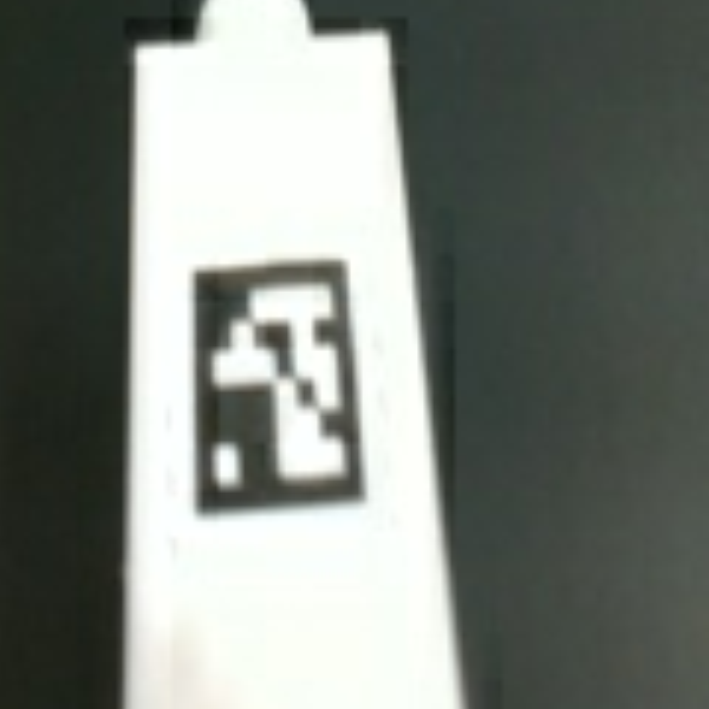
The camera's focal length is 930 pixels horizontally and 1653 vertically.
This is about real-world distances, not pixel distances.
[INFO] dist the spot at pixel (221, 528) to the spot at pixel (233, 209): 2.6 centimeters
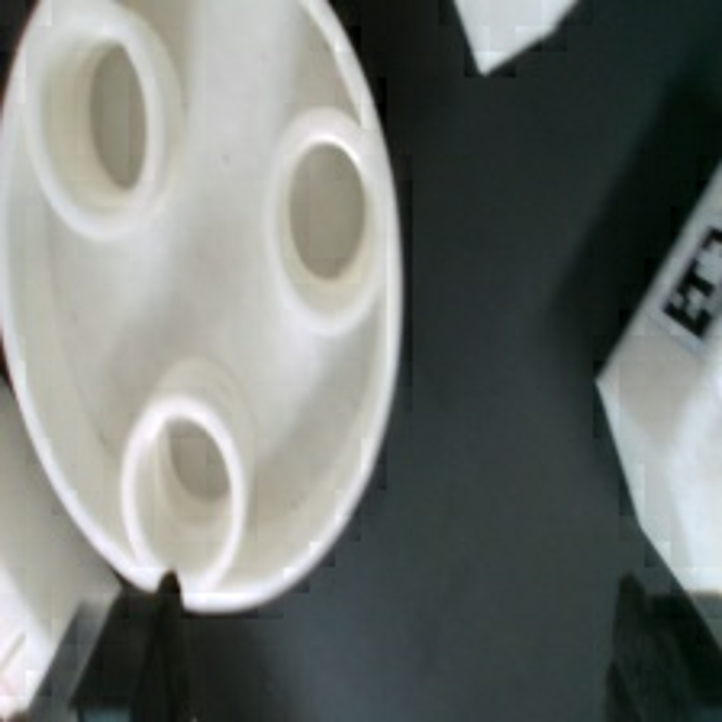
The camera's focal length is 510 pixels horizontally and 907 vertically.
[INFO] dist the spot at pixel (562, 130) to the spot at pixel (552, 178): 0.9 centimeters
